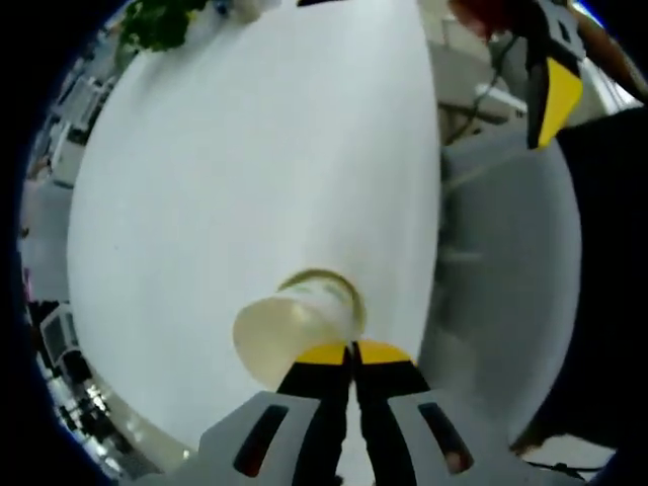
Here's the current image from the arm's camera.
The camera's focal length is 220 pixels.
Input: What's the 3D distance pixel (418, 306) to pixel (474, 358)?
(1) 0.107 metres
(2) 0.680 metres
(3) 0.198 metres
(4) 0.367 metres
Output: 1
Input: Could you check which is nearer to the camera, pixel (199, 162) or pixel (474, 358)?
(1) pixel (474, 358)
(2) pixel (199, 162)
Output: 1
Input: does the camera sit more than 0.6 metres from pixel (318, 189)
(1) Yes
(2) No
Output: 2
Input: does pixel (453, 353) sit further than 0.15 metres away from the lens
(1) Yes
(2) No
Output: 1
Input: What's the z-distance of pixel (229, 315) from the camera?
(1) 0.057 metres
(2) 0.120 metres
(3) 0.254 metres
Output: 3
Input: Could you estimate how far pixel (418, 306) is from the camera?
(1) 1.042 metres
(2) 2.100 metres
(3) 0.257 metres
(4) 0.517 metres
Output: 3
